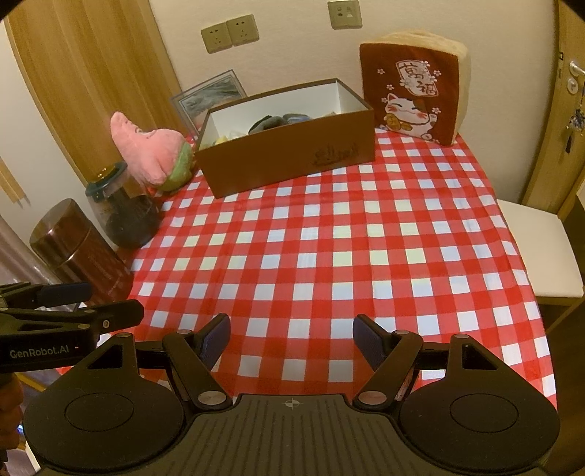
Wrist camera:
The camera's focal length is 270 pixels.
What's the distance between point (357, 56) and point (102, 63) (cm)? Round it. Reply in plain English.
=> approx 69 centimeters
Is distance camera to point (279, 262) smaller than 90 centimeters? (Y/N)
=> Y.
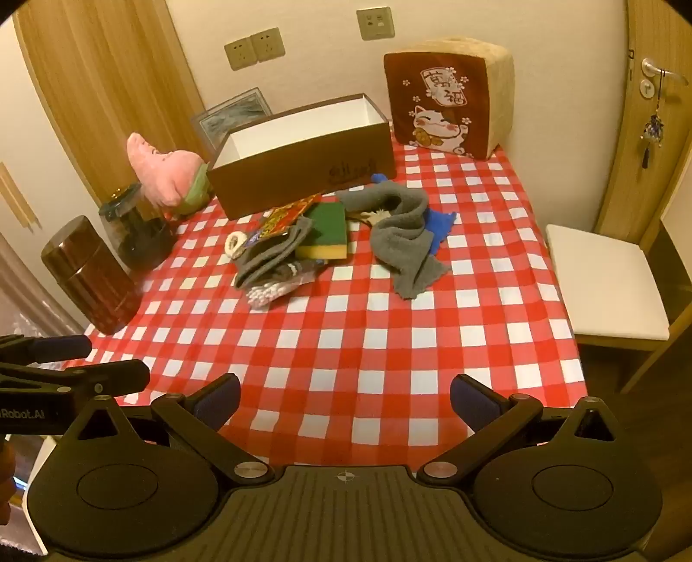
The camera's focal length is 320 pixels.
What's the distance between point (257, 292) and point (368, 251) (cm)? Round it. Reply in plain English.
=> approx 17 centimeters
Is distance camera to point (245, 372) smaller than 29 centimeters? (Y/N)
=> N.
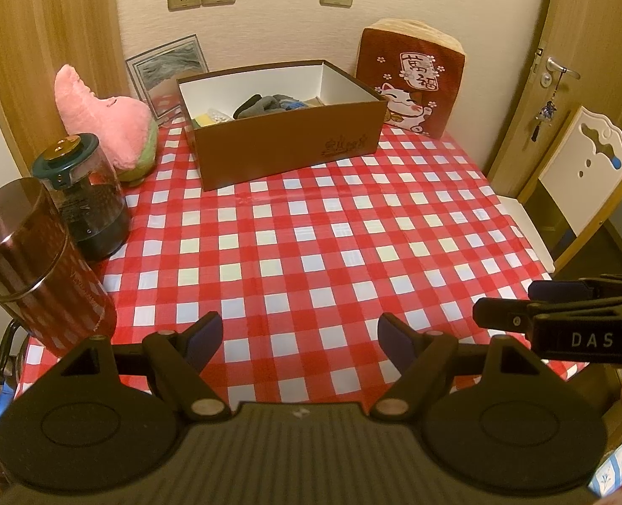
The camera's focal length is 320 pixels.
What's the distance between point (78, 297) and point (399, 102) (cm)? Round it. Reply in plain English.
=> approx 69 centimeters
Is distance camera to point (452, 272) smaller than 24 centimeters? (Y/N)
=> N.
